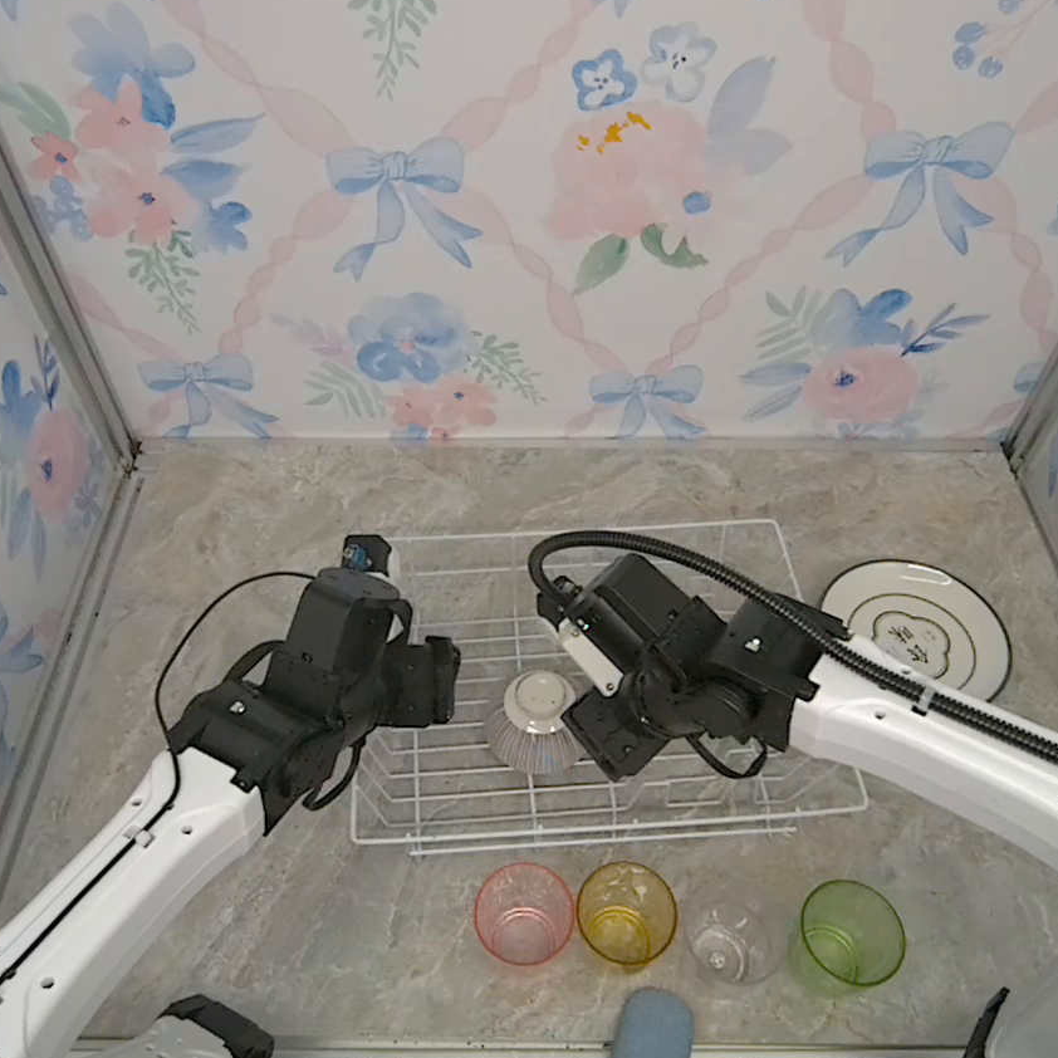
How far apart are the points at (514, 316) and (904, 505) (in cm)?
53.8
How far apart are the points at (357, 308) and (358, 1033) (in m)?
0.76
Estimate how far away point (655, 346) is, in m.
1.16
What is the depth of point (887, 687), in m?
0.51
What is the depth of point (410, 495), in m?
1.18
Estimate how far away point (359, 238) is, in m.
1.03
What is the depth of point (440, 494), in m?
1.18
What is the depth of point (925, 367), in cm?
118.0
